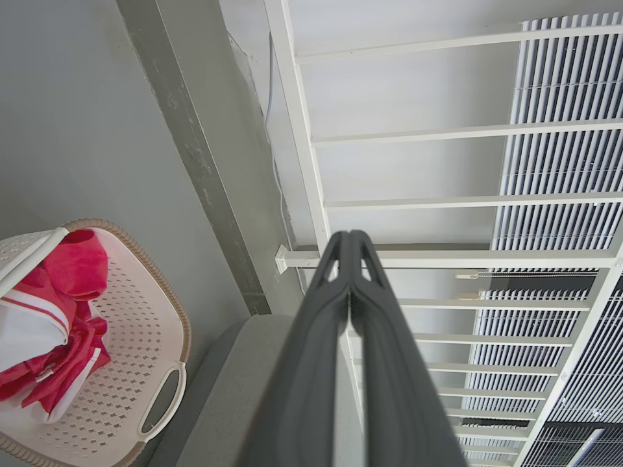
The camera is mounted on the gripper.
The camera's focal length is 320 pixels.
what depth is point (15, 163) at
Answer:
0.413 metres
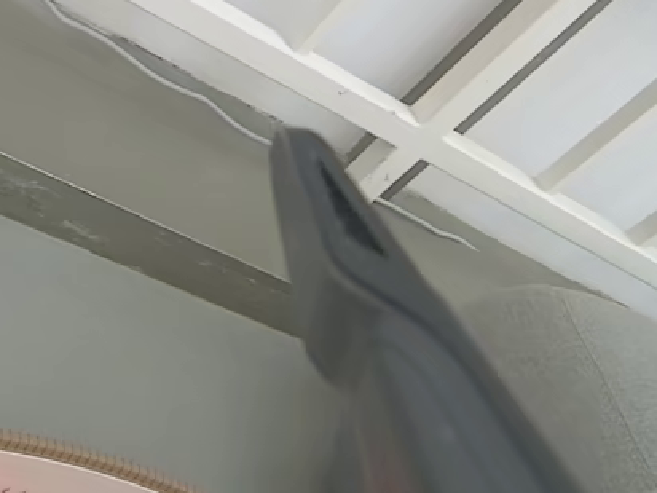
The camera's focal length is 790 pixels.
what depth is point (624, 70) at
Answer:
1.222 metres
